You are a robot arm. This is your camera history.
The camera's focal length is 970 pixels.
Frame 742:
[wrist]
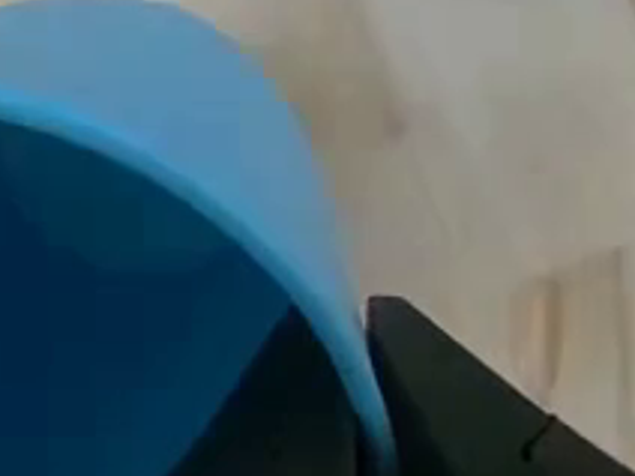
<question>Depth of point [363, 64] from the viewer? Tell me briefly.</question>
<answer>The estimated depth of point [363, 64] from the camera is 19.2cm.</answer>
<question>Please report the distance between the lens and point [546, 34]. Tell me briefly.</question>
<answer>In camera coordinates, point [546, 34] has a depth of 18.4cm.</answer>
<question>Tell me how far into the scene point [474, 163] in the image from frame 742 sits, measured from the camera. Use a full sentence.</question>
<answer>Point [474, 163] in the image from frame 742 sits 19.0cm from the camera.</answer>
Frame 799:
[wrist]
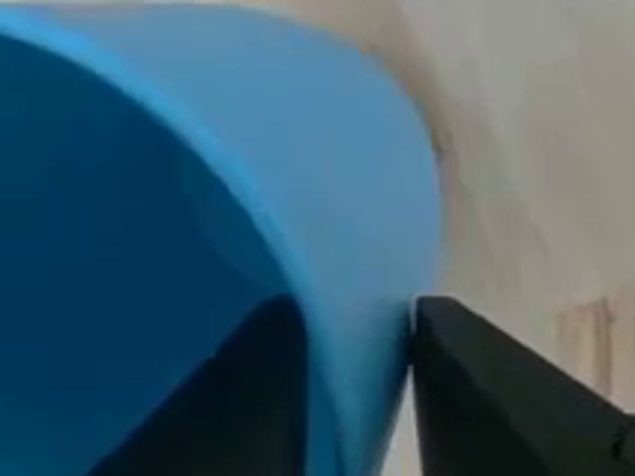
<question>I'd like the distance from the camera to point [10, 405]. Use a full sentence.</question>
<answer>From the look of it, point [10, 405] is 13.2cm from the camera.</answer>
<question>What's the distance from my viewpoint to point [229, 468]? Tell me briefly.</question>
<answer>In camera coordinates, point [229, 468] has a depth of 6.8cm.</answer>
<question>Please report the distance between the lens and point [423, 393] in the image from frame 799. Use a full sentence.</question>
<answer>The camera is separated from point [423, 393] in the image from frame 799 by 10.3cm.</answer>
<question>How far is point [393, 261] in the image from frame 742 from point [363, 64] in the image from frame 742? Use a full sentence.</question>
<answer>A string stretched from point [393, 261] in the image from frame 742 to point [363, 64] in the image from frame 742 would measure 4.0cm.</answer>
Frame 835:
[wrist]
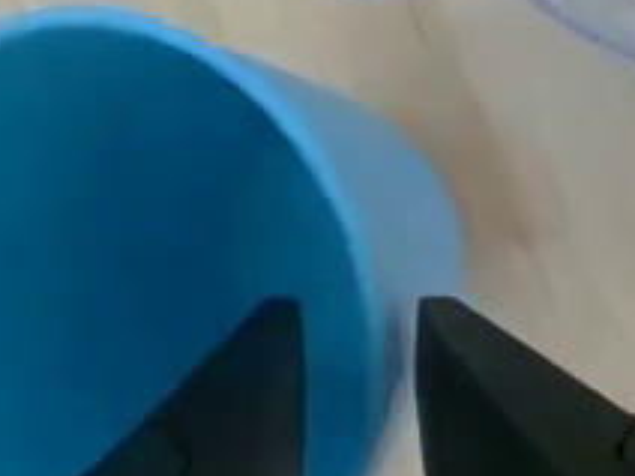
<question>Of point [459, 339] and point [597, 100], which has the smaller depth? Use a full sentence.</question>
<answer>Of point [459, 339] and point [597, 100], the shallower in depth is point [459, 339].</answer>
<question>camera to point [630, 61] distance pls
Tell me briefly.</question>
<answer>Along the camera's viewing axis, point [630, 61] is 18.9cm out.</answer>
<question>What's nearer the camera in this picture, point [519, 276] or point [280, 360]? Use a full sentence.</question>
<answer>Between point [280, 360] and point [519, 276], the nearer to the camera turns out to be point [280, 360].</answer>
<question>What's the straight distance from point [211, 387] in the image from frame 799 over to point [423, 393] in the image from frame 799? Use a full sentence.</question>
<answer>The segment joining point [211, 387] in the image from frame 799 and point [423, 393] in the image from frame 799 has a length of 2.9cm.</answer>
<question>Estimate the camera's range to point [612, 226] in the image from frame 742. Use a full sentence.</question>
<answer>The range from the camera to point [612, 226] in the image from frame 742 is 18.5cm.</answer>
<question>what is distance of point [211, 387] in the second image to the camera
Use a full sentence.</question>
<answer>Along the camera's viewing axis, point [211, 387] in the second image is 8.1cm out.</answer>
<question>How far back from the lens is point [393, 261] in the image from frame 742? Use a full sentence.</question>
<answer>Looking through the camera, point [393, 261] in the image from frame 742 is about 19.5cm away.</answer>
